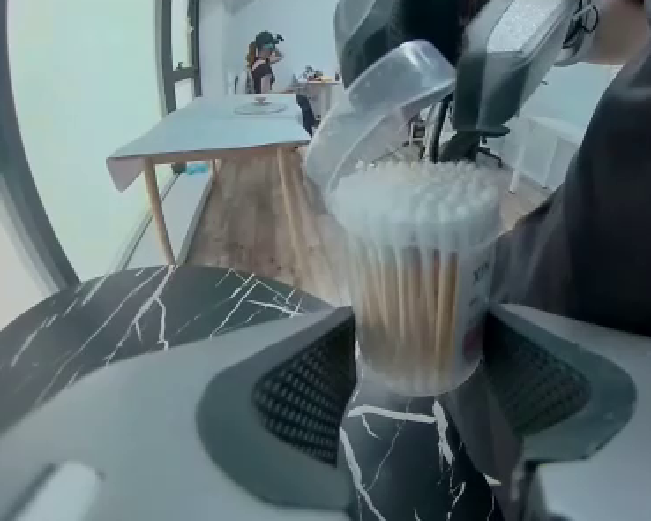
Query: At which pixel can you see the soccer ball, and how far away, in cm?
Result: I can't spot any soccer ball.
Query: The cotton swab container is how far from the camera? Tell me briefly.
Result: I'd say 7.1 cm.
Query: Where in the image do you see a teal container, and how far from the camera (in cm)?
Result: I can't find the teal container in this picture.
